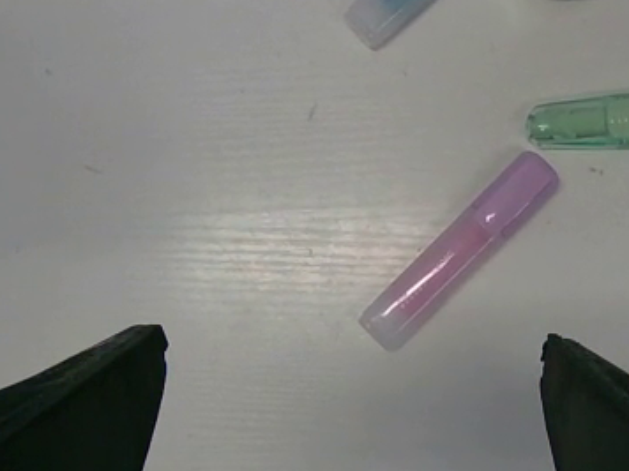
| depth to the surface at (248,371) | 35 cm. |
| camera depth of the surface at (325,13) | 36 cm. |
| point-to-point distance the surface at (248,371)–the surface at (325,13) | 18 cm. |
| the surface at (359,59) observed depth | 35 cm. |
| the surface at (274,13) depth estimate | 36 cm. |
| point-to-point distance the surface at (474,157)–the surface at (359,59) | 8 cm. |
